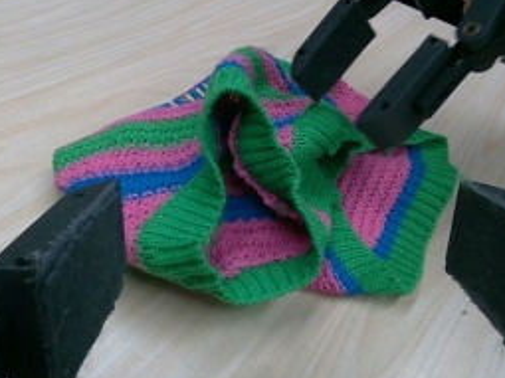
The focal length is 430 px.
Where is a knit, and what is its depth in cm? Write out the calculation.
Location: (274, 210)
Edge pixels: (110, 125), (424, 247)
Apparent span = sqrt((424 - 110)^2 + (247 - 125)^2) = 337 px
Actual span: about 15.7 cm
Distance from the camera = focal length * actual span / apparent span = 430 * 15.7 / 337 = 20.0 cm
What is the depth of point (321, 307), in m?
0.18
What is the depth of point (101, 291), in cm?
8.6
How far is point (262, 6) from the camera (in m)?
0.39
